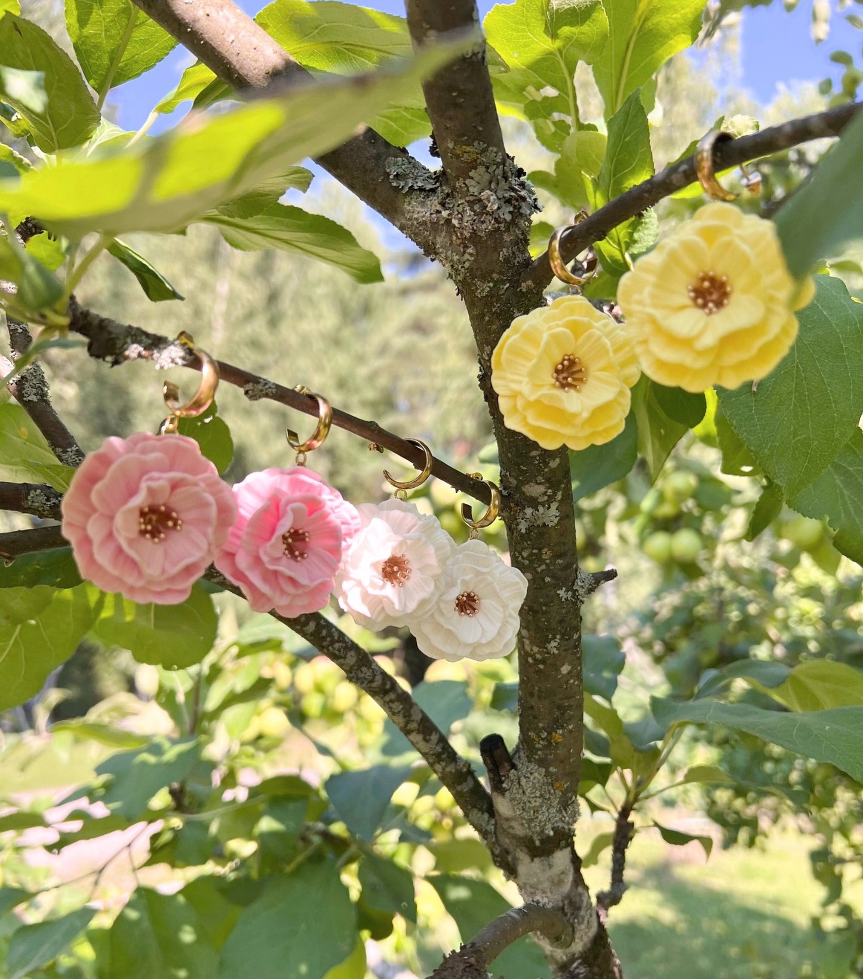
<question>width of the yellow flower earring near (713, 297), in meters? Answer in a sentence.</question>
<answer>The yellow flower earring near (713, 297) is approximately 0.029m in width.</answer>
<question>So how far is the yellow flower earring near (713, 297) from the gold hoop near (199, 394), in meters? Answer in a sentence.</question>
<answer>The estimated distance from the gold hoop near (199, 394) to the yellow flower earring near (713, 297) is 0.089m.</answer>
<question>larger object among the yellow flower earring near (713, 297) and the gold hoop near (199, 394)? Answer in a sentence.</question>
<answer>Between the gold hoop near (199, 394) and the yellow flower earring near (713, 297), the bigger item is the yellow flower earring.</answer>
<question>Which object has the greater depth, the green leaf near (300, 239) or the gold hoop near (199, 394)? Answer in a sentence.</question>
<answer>As for the green leaf near (300, 239) and the gold hoop near (199, 394), the farther away is the green leaf.</answer>
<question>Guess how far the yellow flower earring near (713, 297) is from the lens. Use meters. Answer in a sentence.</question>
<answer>The photo places the yellow flower earring near (713, 297) at a depth of 0.195m.</answer>
